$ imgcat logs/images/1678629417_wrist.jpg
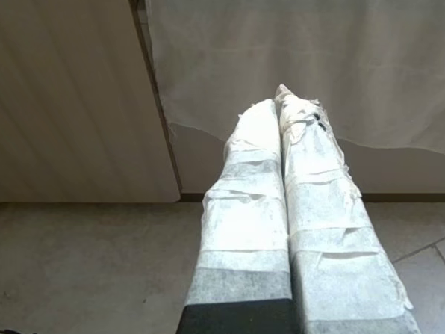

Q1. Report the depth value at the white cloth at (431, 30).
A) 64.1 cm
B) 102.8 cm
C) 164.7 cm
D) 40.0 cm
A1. D

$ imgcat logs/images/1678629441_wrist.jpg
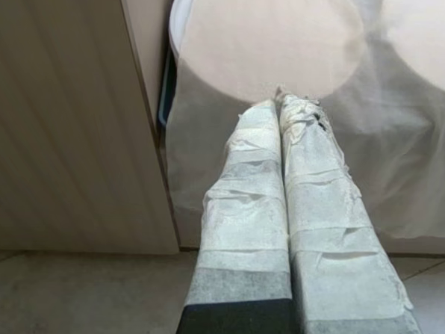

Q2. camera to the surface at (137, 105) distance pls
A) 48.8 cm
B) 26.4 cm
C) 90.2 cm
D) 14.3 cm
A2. A

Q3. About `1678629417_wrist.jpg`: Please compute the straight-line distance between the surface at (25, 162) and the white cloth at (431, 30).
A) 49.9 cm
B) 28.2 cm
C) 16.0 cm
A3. A

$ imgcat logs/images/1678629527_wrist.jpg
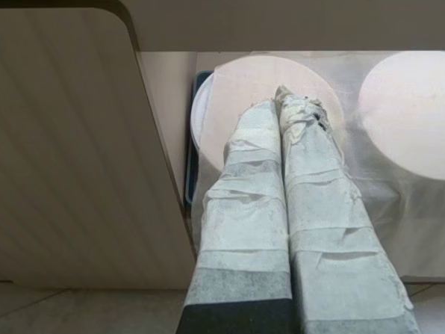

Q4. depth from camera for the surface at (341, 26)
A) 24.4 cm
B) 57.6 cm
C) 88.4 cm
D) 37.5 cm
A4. D

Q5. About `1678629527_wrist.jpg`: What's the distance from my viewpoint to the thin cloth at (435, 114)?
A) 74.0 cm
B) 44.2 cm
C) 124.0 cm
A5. A

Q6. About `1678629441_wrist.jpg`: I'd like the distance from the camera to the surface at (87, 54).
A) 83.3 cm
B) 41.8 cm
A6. B

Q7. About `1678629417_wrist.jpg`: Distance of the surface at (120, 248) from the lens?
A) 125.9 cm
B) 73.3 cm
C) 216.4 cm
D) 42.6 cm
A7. B

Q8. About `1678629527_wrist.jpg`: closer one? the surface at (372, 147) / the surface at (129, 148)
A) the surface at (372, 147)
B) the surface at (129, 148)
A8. B

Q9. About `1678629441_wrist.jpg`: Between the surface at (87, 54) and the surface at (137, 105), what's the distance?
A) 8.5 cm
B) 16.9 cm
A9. A

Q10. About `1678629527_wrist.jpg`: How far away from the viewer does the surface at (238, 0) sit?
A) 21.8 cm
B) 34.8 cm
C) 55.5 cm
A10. B

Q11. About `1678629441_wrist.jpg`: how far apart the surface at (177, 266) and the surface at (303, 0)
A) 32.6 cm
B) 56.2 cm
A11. B

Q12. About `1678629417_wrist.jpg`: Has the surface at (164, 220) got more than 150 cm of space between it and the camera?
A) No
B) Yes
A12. A

